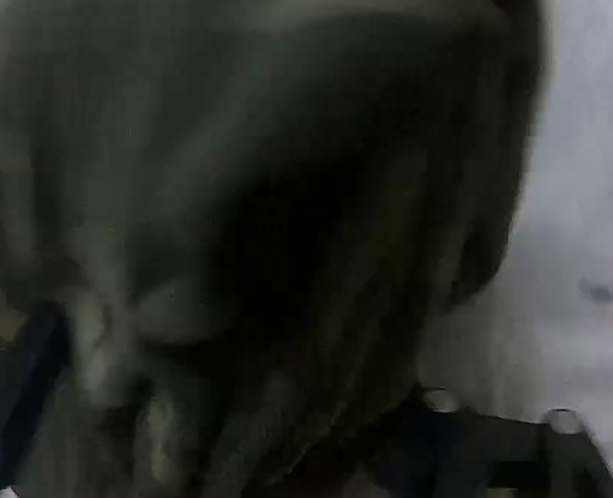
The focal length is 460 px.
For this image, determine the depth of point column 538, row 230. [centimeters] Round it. Maybe 10 centimeters.
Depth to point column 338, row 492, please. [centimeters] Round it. Estimated at 12 centimeters.
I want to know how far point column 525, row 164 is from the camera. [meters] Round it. The depth is 0.10 meters.
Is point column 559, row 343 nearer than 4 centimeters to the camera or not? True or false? false
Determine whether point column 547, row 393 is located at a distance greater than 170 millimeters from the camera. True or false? false
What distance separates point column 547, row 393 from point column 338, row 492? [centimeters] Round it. Looks like 6 centimeters.
